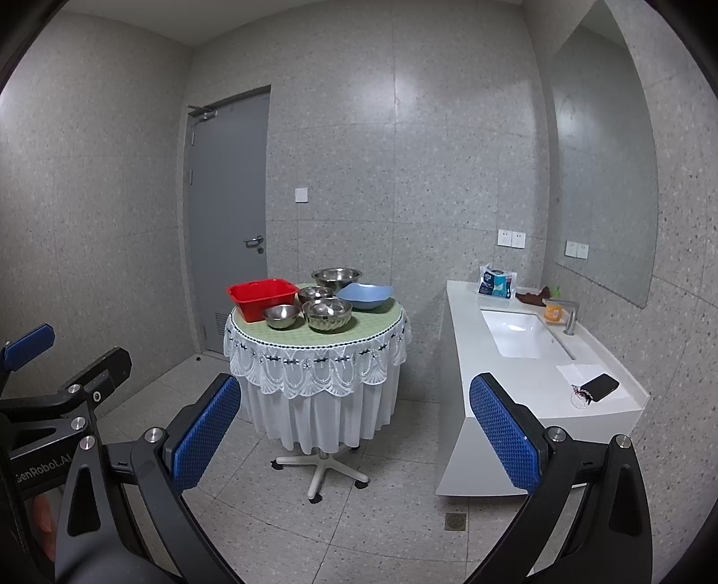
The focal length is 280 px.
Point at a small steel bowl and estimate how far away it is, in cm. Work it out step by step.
Position in the image: (281, 316)
Edges: (265, 321), (302, 312)
Size in the image = sqrt((302 - 265)^2 + (321 - 312)^2) = 38 px
Real size: about 14.2 cm
Depth = focal length * real size / size in the image = 280 * 14.2 / 38 = 104.6 cm
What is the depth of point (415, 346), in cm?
213.4
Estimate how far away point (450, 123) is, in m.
1.58
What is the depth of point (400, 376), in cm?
224.3
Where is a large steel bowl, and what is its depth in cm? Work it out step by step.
Position in the image: (337, 277)
Edges: (314, 281), (356, 281)
Size in the image = 356 - 314 = 42 px
Real size: about 20.5 cm
Depth = focal length * real size / size in the image = 280 * 20.5 / 42 = 136.7 cm
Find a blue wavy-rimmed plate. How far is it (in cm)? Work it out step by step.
Position in the image: (365, 295)
Edges: (337, 293), (388, 300)
Size in the image = sqrt((388 - 337)^2 + (300 - 293)^2) = 51 px
Real size: about 22.4 cm
Depth = focal length * real size / size in the image = 280 * 22.4 / 51 = 123.0 cm
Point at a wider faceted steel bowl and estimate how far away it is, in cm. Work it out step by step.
Position in the image: (328, 315)
Edges: (306, 319), (352, 310)
Size in the image = sqrt((352 - 306)^2 + (319 - 310)^2) = 47 px
Real size: about 16.3 cm
Depth = focal length * real size / size in the image = 280 * 16.3 / 47 = 97.1 cm
